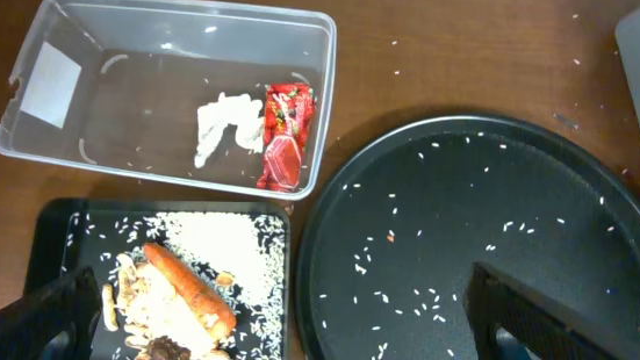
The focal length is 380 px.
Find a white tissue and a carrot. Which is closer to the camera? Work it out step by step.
White tissue: pixel (229, 112), depth ≈ 45.2 cm
Carrot: pixel (189, 290), depth ≈ 37.9 cm
Compare the depths: 37.9 < 45.2
Closer: carrot
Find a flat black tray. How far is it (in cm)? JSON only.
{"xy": [64, 232], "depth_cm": 42.4}
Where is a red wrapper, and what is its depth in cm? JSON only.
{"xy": [287, 134], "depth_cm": 42.2}
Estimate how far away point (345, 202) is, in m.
0.410
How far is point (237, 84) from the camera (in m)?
0.463
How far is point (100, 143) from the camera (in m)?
0.459
